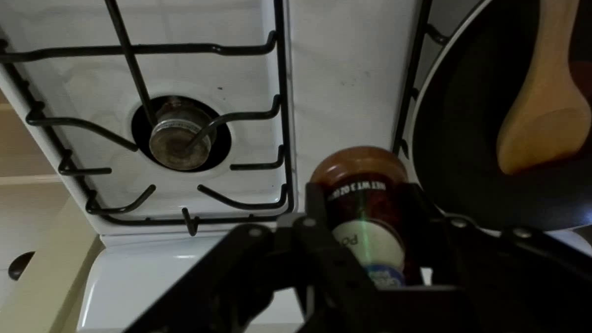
> Give me the range from the camera to the surface at (119, 262). Roughly is fine.
Close to 443 mm.
> Give me the range from the camera to the surface at (298, 160). Roughly is fine.
Close to 377 mm.
> Give me the range from the camera to the surface at (389, 12). Roughly is fine.
Close to 285 mm.
> Give me the range from the camera to the surface at (421, 179). Roughly is fine.
Close to 296 mm.
